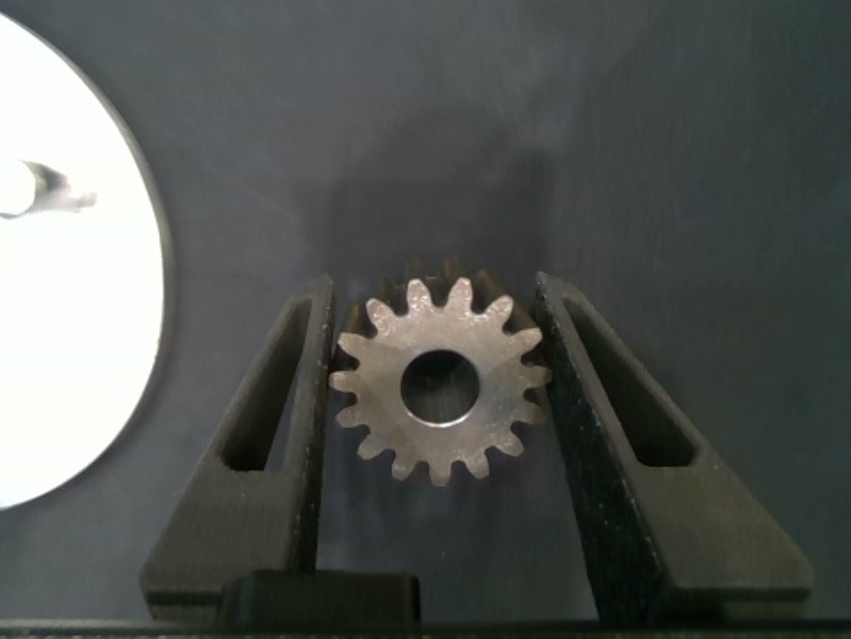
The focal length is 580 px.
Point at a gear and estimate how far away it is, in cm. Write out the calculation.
Position in the image: (438, 382)
Opposite edges: (419, 279), (457, 460)
Span in pixels = √((457 − 419)² + (460 − 279)²) = 185 px
True span ≈ 3.5 cm
Distance = focal length × true span ÷ span in pixels = 580 × 3.5 ÷ 185 = 11.0 cm
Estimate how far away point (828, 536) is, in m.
0.150
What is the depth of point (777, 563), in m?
0.064
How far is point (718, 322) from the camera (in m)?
0.141
